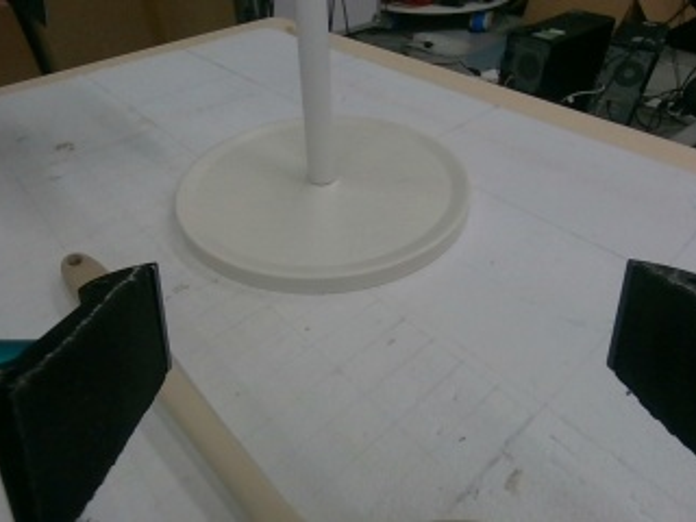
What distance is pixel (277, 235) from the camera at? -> 29.1cm
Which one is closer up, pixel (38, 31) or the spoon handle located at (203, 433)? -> The spoon handle located at (203, 433)
